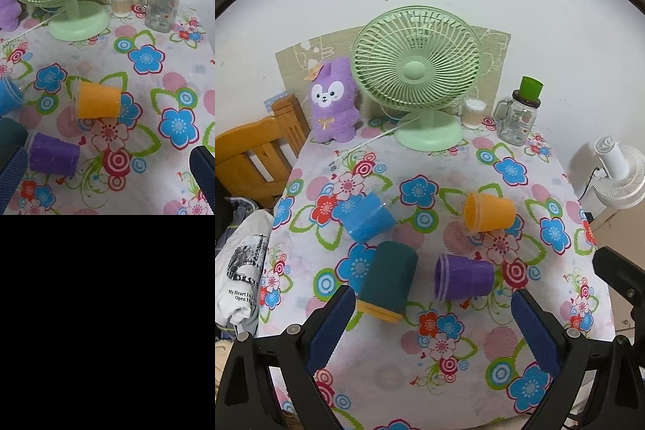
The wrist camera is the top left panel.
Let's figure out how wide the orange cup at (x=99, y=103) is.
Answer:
Probably around 3.0 inches.
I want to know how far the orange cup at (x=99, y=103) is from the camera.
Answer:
12.8 inches from the camera.
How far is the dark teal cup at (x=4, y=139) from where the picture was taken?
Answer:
Estimated at 11.7 inches.
